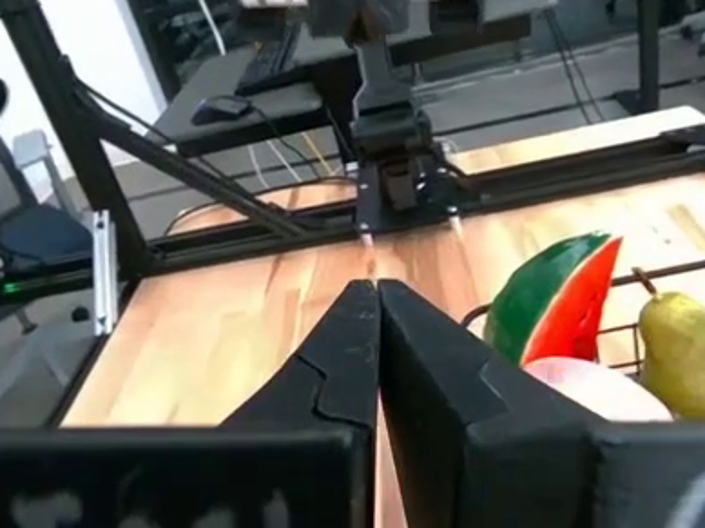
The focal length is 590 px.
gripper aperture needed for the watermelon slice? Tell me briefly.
It measures about 53 millimeters.

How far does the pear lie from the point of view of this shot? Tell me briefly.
It's roughly 308 millimeters from the lens.

